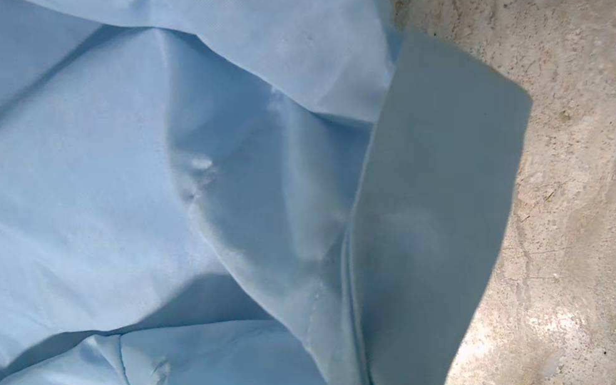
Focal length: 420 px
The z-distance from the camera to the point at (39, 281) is 29.0 centimeters.
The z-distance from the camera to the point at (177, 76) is 21.9 centimeters.
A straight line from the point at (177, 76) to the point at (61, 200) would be 10.0 centimeters long.
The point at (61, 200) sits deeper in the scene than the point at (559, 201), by 4.7 centimeters.
